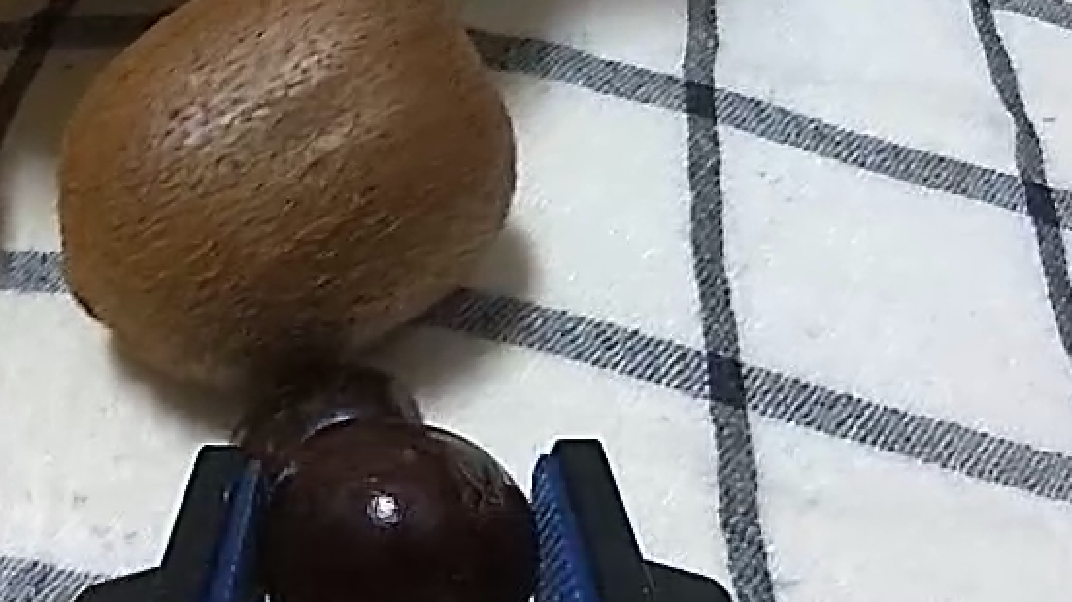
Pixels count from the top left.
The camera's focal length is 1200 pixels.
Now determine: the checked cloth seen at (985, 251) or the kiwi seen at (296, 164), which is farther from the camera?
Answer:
checked cloth
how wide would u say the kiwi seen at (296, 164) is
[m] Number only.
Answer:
0.061
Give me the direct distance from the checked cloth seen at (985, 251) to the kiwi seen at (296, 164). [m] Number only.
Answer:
0.113
